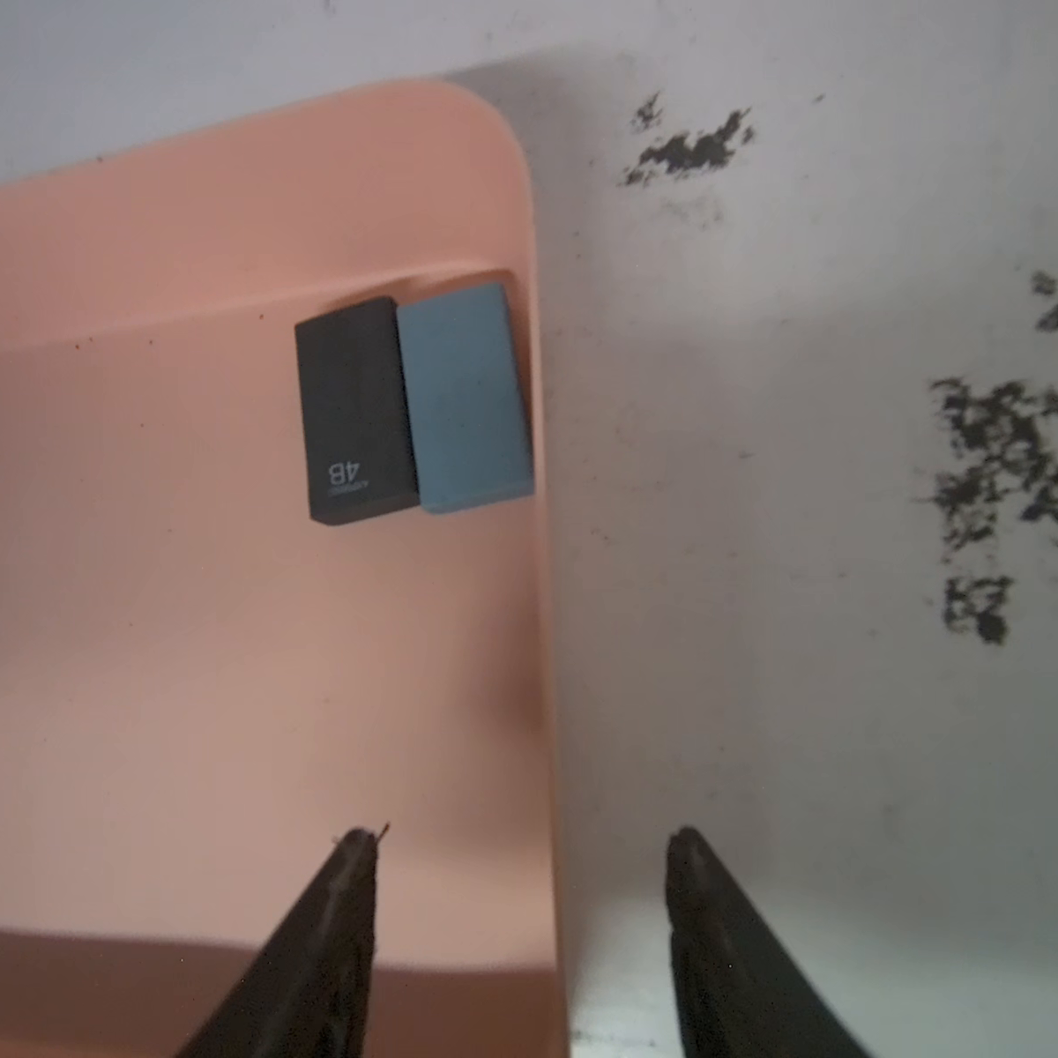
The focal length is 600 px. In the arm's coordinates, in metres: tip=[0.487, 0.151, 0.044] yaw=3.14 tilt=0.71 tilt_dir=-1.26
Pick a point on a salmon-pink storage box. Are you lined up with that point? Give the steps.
Salmon-pink storage box: pixel (59, 692)
Where the gripper would land if lowered straight down: (556, 822)
Error right in the image ≈ -0.126 m
Error up in the image ≈ 0.021 m
Image right, in the arm's axes = (cos(yaw), sin(yaw)) = (cos(3.14), sin(3.14)) = (-1.000, 0.002)
Image up, in the arm's axes = (-sin(yaw), cos(yaw)) = (-0.002, -1.000)
Move = error right · image right + error up · image up = -0.126 · (-1.000, 0.002) + 0.021 · (-0.002, -1.000) = (0.126, -0.021) m
New position = tip + move = (0.487, 0.151) + (0.126, -0.021) = (0.613, 0.130) m
Length of the move = √(0.126² + (-0.021)²) = 0.128 m
Lined up (within 0.02 m)? 0.128 ≥ 0.02, so no
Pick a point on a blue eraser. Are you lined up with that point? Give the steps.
Blue eraser: pixel (452, 328)
Where the gripper would land if lowered straight down: (556, 822)
Error right in the image ≈ -0.020 m
Error up in the image ≈ 0.095 m
Image right, in the arm's axes = (cos(yaw), sin(yaw)) = (cos(3.14), sin(3.14)) = (-1.000, 0.002)
Image up, in the arm's axes = (-sin(yaw), cos(yaw)) = (-0.002, -1.000)
Move = error right · image right + error up · image up = -0.020 · (-1.000, 0.002) + 0.095 · (-0.002, -1.000) = (0.020, -0.095) m
New position = tip + move = (0.487, 0.151) + (0.020, -0.095) = (0.507, 0.056) m
Length of the move = √(0.020² + (-0.095)²) = 0.097 m
Lined up (within 0.02 m)? 0.097 ≥ 0.02, so no
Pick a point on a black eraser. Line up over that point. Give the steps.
Black eraser: pixel (359, 446)
Where the gripper would land if lowered straight down: (556, 822)
Error right in the image ≈ -0.040 m
Error up in the image ≈ 0.071 m
Image right, in the arm's axes = (cos(yaw), sin(yaw)) = (cos(3.14), sin(3.14)) = (-1.000, 0.002)
Image up, in the arm's axes = (-sin(yaw), cos(yaw)) = (-0.002, -1.000)
Move = error right · image right + error up · image up = -0.040 · (-1.000, 0.002) + 0.071 · (-0.002, -1.000) = (0.040, -0.071) m
New position = tip + move = (0.487, 0.151) + (0.040, -0.071) = (0.527, 0.080) m
Length of the move = √(0.040² + (-0.071)²) = 0.081 m
Lined up already (within 0.02 m)? 0.081 ≥ 0.02, so no
